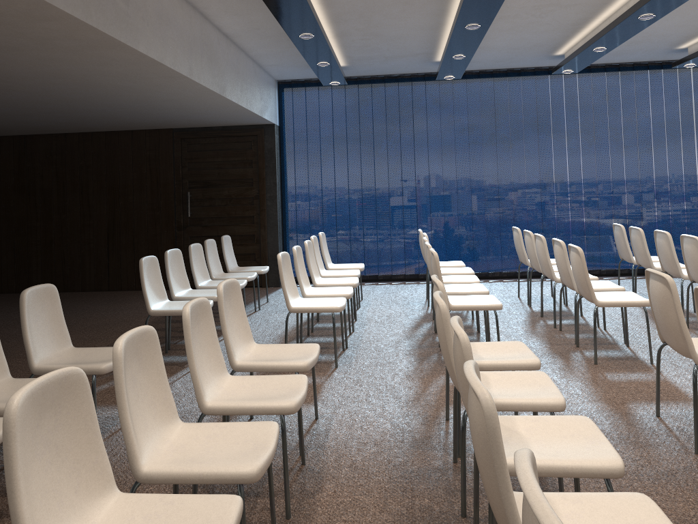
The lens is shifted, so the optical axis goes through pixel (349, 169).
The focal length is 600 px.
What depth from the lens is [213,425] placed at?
7.92 feet

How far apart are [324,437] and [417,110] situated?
629cm

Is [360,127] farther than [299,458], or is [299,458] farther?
[360,127]

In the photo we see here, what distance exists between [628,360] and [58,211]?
8.15 metres

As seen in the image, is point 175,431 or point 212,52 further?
point 212,52

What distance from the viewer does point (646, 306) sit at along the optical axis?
15.1 ft

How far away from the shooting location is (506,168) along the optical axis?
8.97m

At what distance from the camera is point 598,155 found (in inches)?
348

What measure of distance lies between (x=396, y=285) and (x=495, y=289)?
4.73 feet

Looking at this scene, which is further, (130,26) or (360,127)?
(360,127)

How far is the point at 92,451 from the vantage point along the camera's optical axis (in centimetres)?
184

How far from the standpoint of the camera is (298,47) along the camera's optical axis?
6259mm

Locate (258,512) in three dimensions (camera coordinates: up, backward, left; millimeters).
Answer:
(-1508, -2629, 397)

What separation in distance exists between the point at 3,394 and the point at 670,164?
873cm

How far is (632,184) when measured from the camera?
8804 mm

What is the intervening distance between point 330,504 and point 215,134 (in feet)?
23.0

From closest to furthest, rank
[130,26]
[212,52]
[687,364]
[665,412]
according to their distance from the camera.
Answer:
[665,412] → [130,26] → [687,364] → [212,52]

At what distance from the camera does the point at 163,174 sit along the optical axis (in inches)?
360

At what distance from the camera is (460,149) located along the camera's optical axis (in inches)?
355

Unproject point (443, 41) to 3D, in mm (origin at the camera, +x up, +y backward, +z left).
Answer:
(1537, -7160, -1131)

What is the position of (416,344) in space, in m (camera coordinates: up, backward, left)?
(-1.57, -5.37, -0.60)

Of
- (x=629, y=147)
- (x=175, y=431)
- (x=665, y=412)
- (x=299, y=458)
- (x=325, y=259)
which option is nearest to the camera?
(x=175, y=431)

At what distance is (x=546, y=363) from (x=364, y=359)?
144 centimetres
